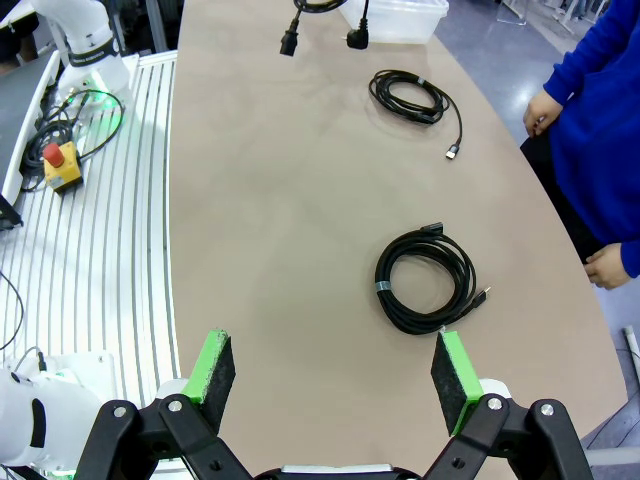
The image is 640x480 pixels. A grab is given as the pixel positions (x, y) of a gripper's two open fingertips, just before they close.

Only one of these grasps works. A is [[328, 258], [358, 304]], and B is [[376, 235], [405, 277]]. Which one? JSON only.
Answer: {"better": "B", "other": "misses"}

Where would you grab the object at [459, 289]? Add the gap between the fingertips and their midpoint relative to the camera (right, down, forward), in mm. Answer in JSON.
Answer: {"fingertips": [[394, 234], [415, 263]], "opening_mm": 48, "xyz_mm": [106, 0, 453]}

